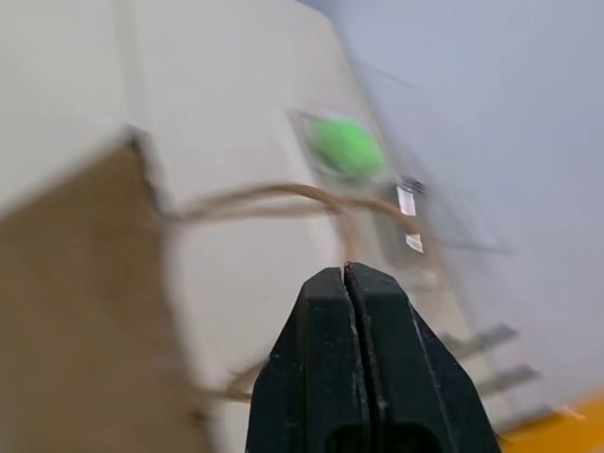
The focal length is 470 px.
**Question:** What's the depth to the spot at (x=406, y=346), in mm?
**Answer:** 67 millimetres

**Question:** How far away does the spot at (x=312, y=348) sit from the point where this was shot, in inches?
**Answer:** 3 inches

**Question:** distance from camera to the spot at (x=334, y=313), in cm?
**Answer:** 7 centimetres

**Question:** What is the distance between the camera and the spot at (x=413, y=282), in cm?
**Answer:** 53 centimetres

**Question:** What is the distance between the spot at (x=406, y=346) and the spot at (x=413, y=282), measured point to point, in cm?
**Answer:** 48 centimetres

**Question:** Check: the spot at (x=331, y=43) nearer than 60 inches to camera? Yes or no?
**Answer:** Yes

